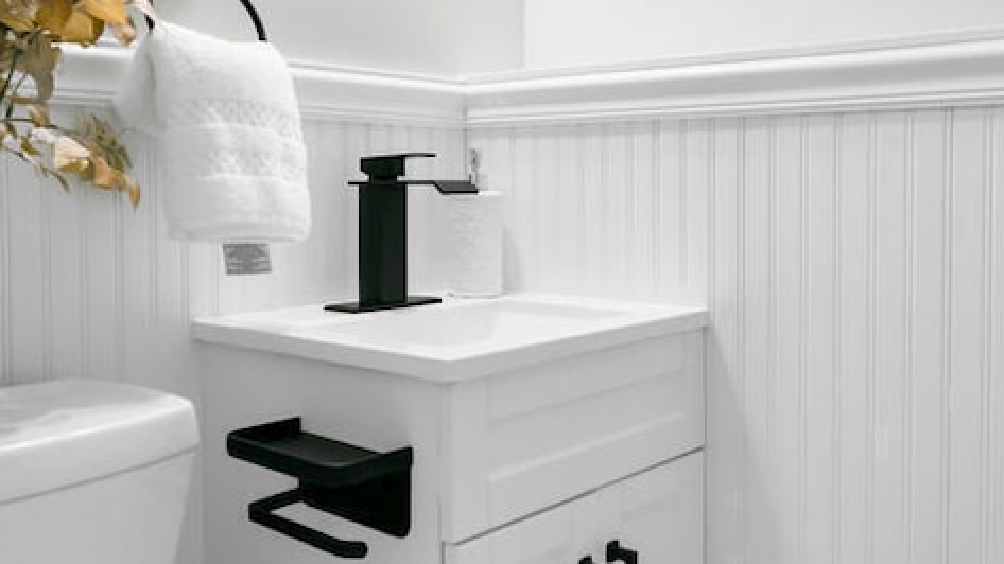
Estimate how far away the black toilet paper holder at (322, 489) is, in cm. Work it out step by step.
Endpoints: (226, 451), (412, 500)
True span ≈ 18.3 cm
Span in pixels = √((412 − 226)² + (500 − 451)²) = 192 px
Focal length ≈ 1120 px
Distance from the camera = focal length × true span ÷ span in pixels = 1120 × 18.3 ÷ 192 = 106.8 cm
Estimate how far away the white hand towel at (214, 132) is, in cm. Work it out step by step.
Endpoints: (211, 35), (211, 245)
True span ≈ 20.1 cm
Span in pixels = 245 − 35 = 210 px
Distance from the camera = focal length × true span ÷ span in pixels = 1120 × 20.1 ÷ 210 = 107.2 cm
